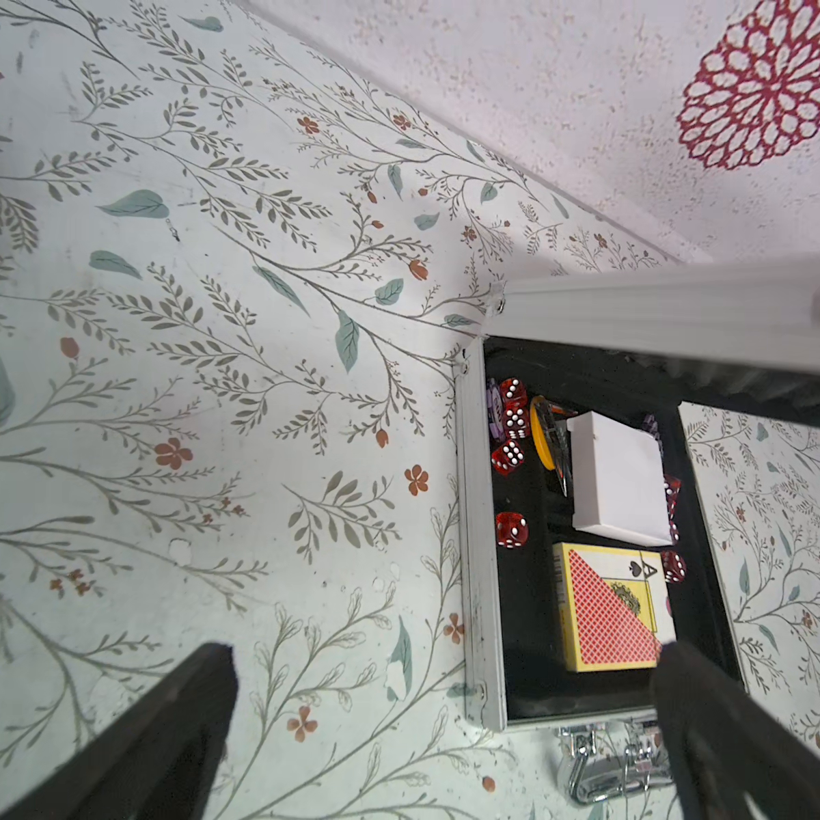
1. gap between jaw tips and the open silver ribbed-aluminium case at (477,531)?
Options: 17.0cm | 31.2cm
17.0cm
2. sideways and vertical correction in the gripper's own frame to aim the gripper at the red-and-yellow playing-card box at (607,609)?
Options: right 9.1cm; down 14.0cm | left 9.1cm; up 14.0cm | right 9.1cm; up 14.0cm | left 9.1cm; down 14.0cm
right 9.1cm; down 14.0cm
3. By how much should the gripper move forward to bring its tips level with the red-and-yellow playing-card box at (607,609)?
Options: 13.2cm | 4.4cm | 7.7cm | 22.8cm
13.2cm
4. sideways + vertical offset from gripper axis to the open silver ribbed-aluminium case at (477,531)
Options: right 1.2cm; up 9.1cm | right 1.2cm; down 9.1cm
right 1.2cm; down 9.1cm
